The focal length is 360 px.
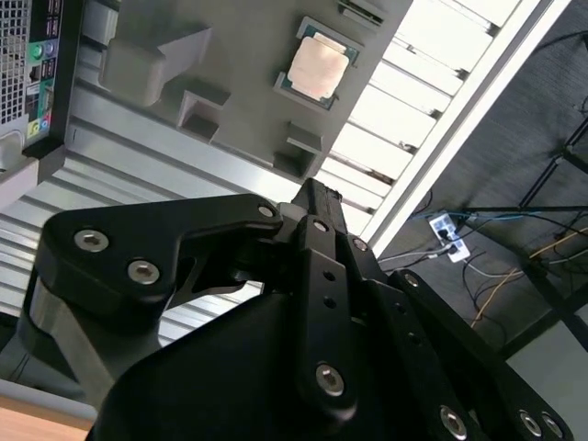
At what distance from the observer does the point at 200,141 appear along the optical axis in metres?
0.367

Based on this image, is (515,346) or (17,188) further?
(515,346)

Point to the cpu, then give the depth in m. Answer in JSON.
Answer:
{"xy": [318, 71], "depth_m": 0.307}

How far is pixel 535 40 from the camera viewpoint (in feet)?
1.007

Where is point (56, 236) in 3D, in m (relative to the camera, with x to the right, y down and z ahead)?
(-0.045, 0.003, 0.069)

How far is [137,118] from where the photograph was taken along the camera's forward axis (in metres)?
0.357

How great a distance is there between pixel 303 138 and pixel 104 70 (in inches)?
6.87

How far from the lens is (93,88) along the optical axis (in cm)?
34.3

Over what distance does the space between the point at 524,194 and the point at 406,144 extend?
116.5 centimetres

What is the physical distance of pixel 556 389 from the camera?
1.437 metres

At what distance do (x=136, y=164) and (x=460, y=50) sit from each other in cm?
33.2

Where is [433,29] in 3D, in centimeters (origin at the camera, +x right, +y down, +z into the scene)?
(11.9, -16.0, 30.6)

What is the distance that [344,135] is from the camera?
35.7cm

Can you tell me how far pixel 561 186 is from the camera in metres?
1.246

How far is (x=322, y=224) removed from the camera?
0.125 metres

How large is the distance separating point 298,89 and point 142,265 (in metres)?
0.275

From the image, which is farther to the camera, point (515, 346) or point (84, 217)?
point (515, 346)

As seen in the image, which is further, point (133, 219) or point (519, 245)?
point (519, 245)
